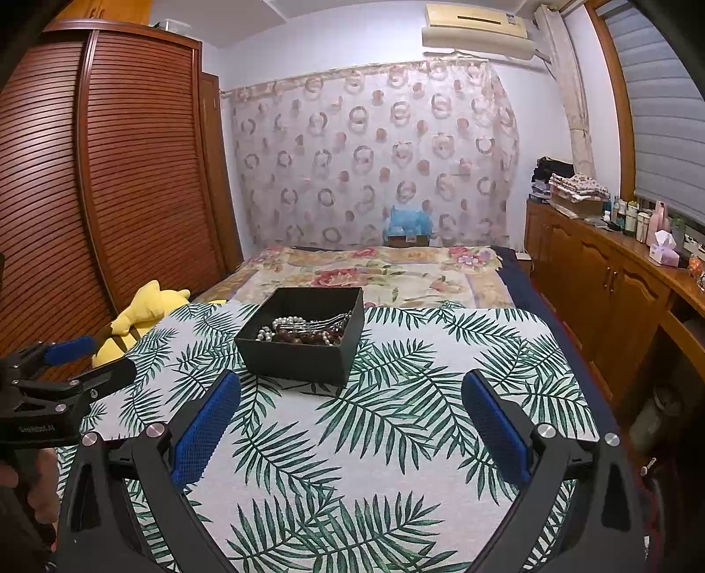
Operator: How far does pixel <317, 188> lie from the point of view of this shot?
Robot: 206 cm
Operator: Checking: how far is pixel <325, 230> from my camera right now?
Robot: 221 cm
Operator: Less than 82 cm from the camera: is that where pixel <282, 173> is?
Robot: no
Operator: camera to pixel <402, 200> distance pls
Robot: 201 cm
Operator: Need the closer of pixel <511, 256> and pixel <143, 244> to the camera.
Robot: pixel <143, 244>
Operator: In the actual world, pixel <325, 230> is how far from pixel <282, 173>?
Robot: 61 cm
Operator: distance from camera to pixel <380, 120>?
Robot: 172 cm
Operator: Distance, pixel <317, 188> to pixel <143, 244>?
Robot: 149 cm
